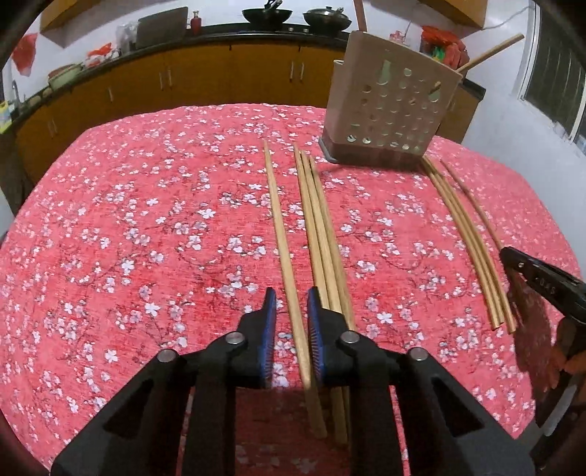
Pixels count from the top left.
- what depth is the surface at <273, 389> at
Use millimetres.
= 96
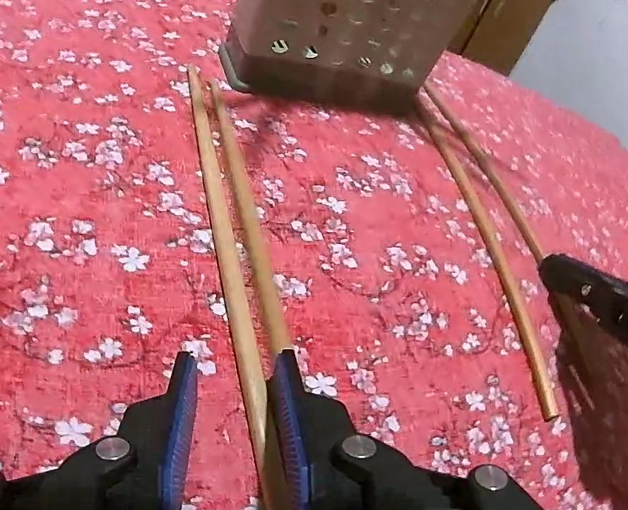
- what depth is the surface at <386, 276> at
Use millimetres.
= 183
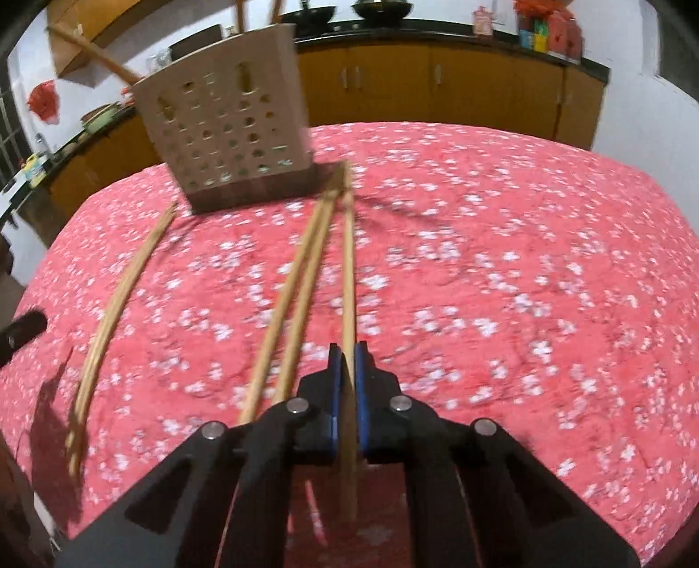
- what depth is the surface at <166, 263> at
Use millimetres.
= 189
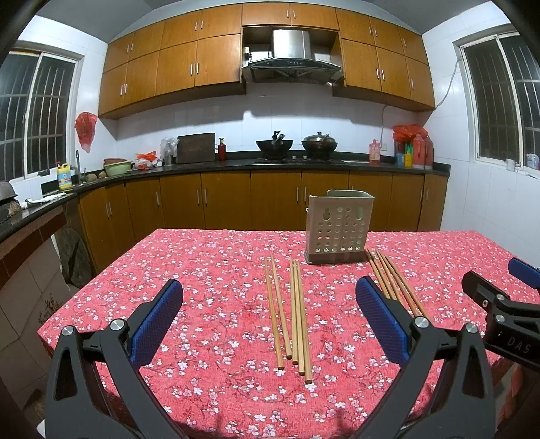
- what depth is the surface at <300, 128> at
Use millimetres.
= 1917
